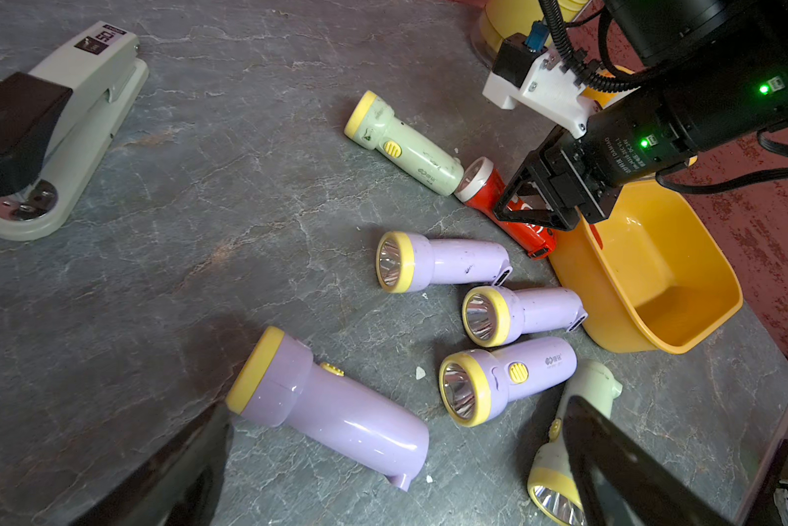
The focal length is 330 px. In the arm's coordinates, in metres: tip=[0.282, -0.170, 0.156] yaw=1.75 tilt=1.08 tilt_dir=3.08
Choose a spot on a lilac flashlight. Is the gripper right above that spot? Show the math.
Lilac flashlight: at (297, 392)
Spot straight below the gripper: (312, 431)
Gap right in the image ≈ -0.012 m
Gap up in the image ≈ 0.016 m
Image right, in the arm's axes = (cos(yaw), sin(yaw)) = (cos(1.75), sin(1.75)) = (-0.178, 0.984)
Image up, in the arm's axes = (-sin(yaw), cos(yaw)) = (-0.984, -0.178)
Move = gap right × image right + gap up × image up = -0.012 × (-0.178, 0.984) + 0.016 × (-0.984, -0.178) = (-0.014, -0.015) m
Target = tip + move = (0.282, -0.170) + (-0.014, -0.015) = (0.268, -0.185) m
Distance to move = √((-0.014)² + (-0.015)²) = 0.021 m
Lined up (within 0.02 m)? 0.021 ≥ 0.02, so no
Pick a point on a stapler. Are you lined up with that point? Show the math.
Stapler: at (23, 146)
Spot straight below the gripper: (312, 431)
Gap right in the image ≈ -0.165 m
Gap up in the image ≈ 0.112 m
Image right, in the arm's axes = (cos(yaw), sin(yaw)) = (cos(1.75), sin(1.75)) = (-0.178, 0.984)
Image up, in the arm's axes = (-sin(yaw), cos(yaw)) = (-0.984, -0.178)
Move = gap right × image right + gap up × image up = -0.165 × (-0.178, 0.984) + 0.112 × (-0.984, -0.178) = (-0.081, -0.182) m
Target = tip + move = (0.282, -0.170) + (-0.081, -0.182) = (0.201, -0.352) m
Distance to move = √((-0.081)² + (-0.182)²) = 0.199 m
Lined up (within 0.02 m)? 0.199 ≥ 0.02, so no
